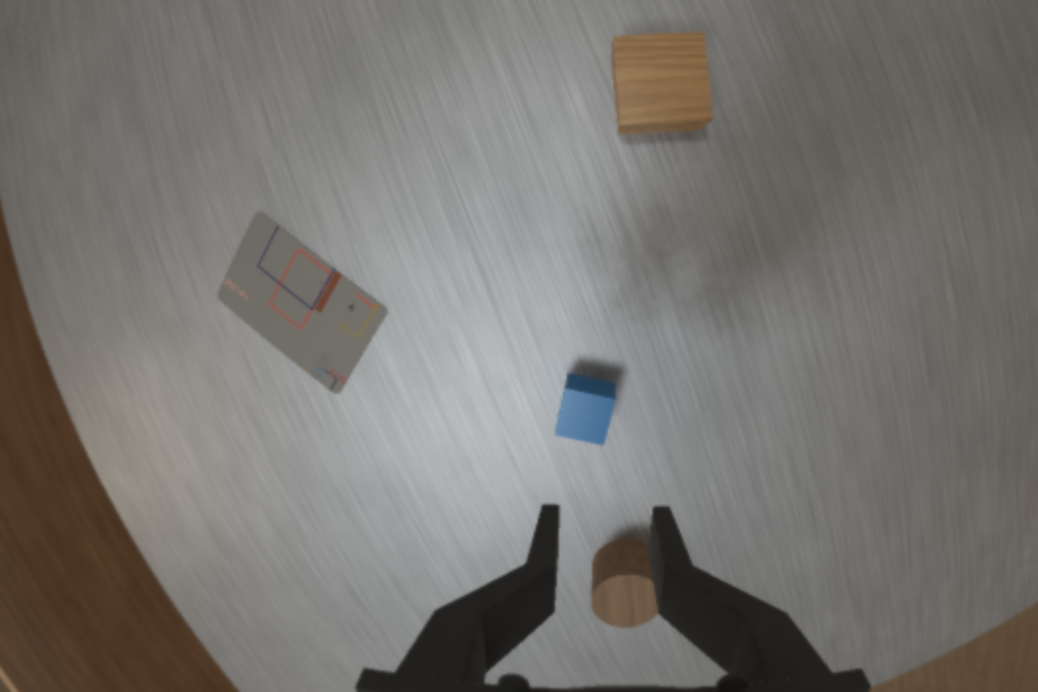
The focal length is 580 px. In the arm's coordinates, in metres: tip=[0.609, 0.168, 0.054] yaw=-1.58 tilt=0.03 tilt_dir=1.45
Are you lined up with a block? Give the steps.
Block: pixel (661, 82)
Where the gripper would land: (603, 409)
Gap right in the image ≈ 0.017 m
Gap up in the image ≈ 0.131 m
Image right, in the arm's axes = (cos(yaw), sin(yaw)) = (cos(-1.58), sin(-1.58)) = (-0.009, -1.000)
Image up, in the arm's axes = (-sin(yaw), cos(yaw)) = (1.000, -0.009)
Move = gap right × image right + gap up × image up = 0.017 × (-0.009, -1.000) + 0.131 × (1.000, -0.009) = (0.131, -0.018) m
Target = tip + move = (0.609, 0.168) + (0.131, -0.018) = (0.740, 0.150) m
Length of the move = √(0.131² + (-0.018)²) = 0.132 m
Lined up (within 0.02 m)? 0.132 ≥ 0.02, so no
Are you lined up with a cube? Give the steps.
Cube: pixel (585, 410)
Where the gripper would land: (603, 409)
Gap right in the image ≈ -0.008 m
Gap up in the image ≈ -0.001 m
Image right, in the arm's axes = (cos(yaw), sin(yaw)) = (cos(-1.58), sin(-1.58)) = (-0.009, -1.000)
Image up, in the arm's axes = (-sin(yaw), cos(yaw)) = (1.000, -0.009)
Move = gap right × image right + gap up × image up = -0.008 × (-0.009, -1.000) + (-0.001) × (1.000, -0.009) = (-0.001, 0.008) m
Target = tip + move = (0.609, 0.168) + (-0.001, 0.008) = (0.608, 0.176) m
Length of the move = √((-0.001)² + 0.008²) = 0.008 m
Lined up (within 0.02 m)? 0.008 < 0.02, so yes
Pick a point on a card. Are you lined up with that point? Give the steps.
Card: pixel (300, 303)
Where the gripper would land: (603, 409)
Gap right in the image ≈ -0.147 m
Gap up in the image ≈ 0.037 m
Image right, in the arm's axes = (cos(yaw), sin(yaw)) = (cos(-1.58), sin(-1.58)) = (-0.009, -1.000)
Image up, in the arm's axes = (-sin(yaw), cos(yaw)) = (1.000, -0.009)
Move = gap right × image right + gap up × image up = -0.147 × (-0.009, -1.000) + 0.037 × (1.000, -0.009) = (0.038, 0.147) m
Target = tip + move = (0.609, 0.168) + (0.038, 0.147) = (0.647, 0.315) m
Length of the move = √(0.038² + 0.147²) = 0.152 m
Lined up (within 0.02 m)? 0.152 ≥ 0.02, so no
